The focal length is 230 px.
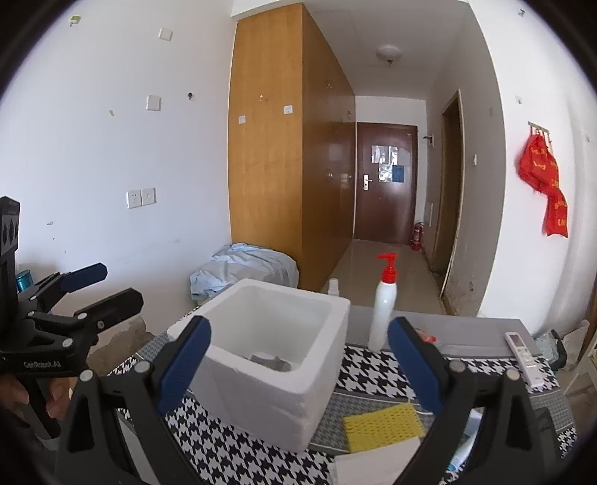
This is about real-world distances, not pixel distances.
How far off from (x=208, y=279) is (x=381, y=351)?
1.112 meters

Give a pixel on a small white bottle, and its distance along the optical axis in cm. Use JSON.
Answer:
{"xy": [333, 286], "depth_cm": 44.3}

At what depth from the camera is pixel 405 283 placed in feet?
7.501

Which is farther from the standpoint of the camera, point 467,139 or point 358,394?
point 467,139

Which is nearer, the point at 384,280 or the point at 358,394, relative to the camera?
the point at 358,394

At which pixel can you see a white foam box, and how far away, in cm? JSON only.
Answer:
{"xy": [268, 354], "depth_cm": 36.8}

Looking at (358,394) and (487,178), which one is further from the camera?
(487,178)

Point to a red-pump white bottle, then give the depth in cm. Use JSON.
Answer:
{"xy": [384, 310], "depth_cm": 37.9}

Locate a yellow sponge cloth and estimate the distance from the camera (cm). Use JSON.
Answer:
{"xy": [384, 425], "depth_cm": 23.8}

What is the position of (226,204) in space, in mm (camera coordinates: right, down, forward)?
(-537, -368, 1607)

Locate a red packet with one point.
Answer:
[425,336]

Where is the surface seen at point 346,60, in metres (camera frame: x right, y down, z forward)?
(0.560, -2.278, 1.934)

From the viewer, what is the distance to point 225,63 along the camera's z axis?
1.199m

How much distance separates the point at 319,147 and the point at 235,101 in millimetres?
743

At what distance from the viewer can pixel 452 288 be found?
168.9cm

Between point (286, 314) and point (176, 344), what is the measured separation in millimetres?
266

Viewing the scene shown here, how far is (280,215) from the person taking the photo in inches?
59.92

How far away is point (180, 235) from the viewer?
1236mm

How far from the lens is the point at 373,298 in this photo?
6.689 feet

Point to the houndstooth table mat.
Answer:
[223,448]

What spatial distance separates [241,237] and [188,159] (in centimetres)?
71.9

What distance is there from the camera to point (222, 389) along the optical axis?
0.209m

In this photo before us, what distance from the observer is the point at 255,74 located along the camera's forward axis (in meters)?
1.239
